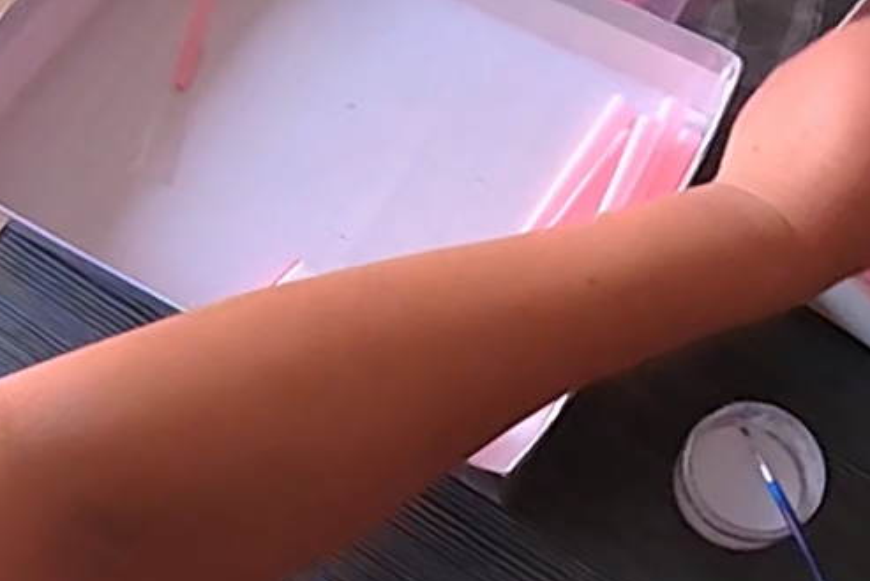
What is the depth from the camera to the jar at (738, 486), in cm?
37.0
